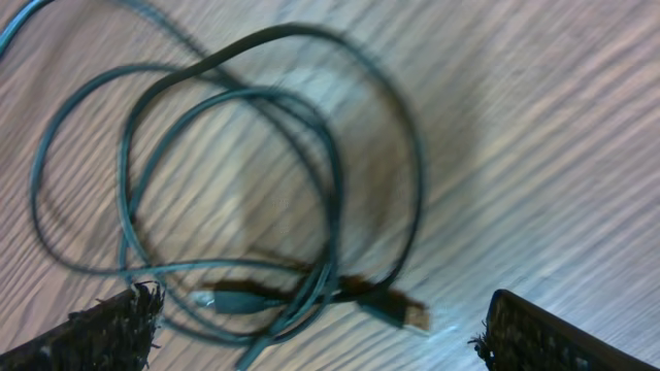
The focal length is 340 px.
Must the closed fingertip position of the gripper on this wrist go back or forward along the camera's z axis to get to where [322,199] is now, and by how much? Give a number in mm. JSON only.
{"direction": "forward", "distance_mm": 78}

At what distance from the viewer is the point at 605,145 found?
6.04 inches

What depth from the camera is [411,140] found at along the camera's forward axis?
0.16 m

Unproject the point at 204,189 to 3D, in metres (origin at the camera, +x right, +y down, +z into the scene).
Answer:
(-0.065, 0.003, 0.179)

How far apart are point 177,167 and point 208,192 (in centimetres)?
2.1

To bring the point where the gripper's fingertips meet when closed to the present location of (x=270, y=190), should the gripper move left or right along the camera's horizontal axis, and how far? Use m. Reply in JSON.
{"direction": "left", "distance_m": 0.029}

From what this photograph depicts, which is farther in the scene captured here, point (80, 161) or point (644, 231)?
point (80, 161)

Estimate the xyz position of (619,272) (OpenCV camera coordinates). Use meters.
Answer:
(0.144, 0.044, 0.164)

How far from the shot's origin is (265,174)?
0.17 metres

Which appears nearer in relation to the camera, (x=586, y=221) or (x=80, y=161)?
(x=586, y=221)

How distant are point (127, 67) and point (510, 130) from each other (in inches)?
7.59

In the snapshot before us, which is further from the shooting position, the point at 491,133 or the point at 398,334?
the point at 398,334

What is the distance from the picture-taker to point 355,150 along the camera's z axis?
166 mm

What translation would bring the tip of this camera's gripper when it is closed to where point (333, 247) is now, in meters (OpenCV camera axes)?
(0.004, -0.002, 0.078)

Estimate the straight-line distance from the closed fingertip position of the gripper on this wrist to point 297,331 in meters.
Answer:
0.10

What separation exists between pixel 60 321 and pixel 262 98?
188 millimetres

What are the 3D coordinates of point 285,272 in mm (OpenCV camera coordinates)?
(-23, 48, 182)

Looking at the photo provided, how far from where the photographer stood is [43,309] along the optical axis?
205 mm

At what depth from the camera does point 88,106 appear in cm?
17.7

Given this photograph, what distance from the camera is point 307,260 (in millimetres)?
180

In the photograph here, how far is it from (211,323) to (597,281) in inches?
8.12

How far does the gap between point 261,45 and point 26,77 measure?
0.13 meters

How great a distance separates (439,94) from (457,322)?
0.390 feet

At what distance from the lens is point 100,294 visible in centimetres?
19.8

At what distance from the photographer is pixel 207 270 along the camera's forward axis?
187mm
